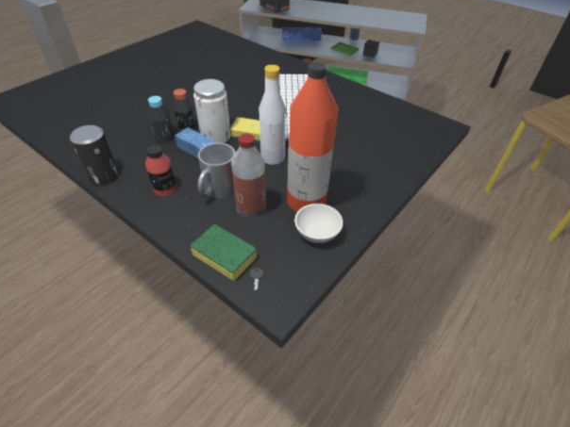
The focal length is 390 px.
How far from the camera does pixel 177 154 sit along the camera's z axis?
97.9cm

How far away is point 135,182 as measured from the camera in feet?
2.97

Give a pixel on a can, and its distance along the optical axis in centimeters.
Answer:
(94, 155), 83.4 centimeters

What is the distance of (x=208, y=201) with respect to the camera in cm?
86.6

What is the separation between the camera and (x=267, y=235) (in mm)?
801

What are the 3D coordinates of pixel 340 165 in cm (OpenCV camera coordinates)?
(13.6, -11.9, 96.0)

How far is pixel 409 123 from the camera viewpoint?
1.09m

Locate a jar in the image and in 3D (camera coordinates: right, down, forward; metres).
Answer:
[212,110], at (-0.171, -0.244, 0.927)

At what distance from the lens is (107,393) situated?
1.32 meters

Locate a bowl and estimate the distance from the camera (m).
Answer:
[318,222], 0.821 m

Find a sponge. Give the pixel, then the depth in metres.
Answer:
[245,128], 1.011 metres

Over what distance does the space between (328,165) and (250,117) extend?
0.41 meters

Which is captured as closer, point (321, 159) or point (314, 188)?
point (321, 159)

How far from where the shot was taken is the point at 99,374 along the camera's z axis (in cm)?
136.9

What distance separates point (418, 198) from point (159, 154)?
153.1 centimetres

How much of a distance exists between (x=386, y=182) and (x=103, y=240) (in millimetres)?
1386

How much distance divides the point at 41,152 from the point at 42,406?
2.869ft

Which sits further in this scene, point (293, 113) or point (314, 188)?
point (314, 188)

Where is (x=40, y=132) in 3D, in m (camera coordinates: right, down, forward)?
(-0.641, -0.212, 1.032)

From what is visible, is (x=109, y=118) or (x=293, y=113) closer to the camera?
(x=293, y=113)

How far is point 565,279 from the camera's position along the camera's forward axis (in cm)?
167.3
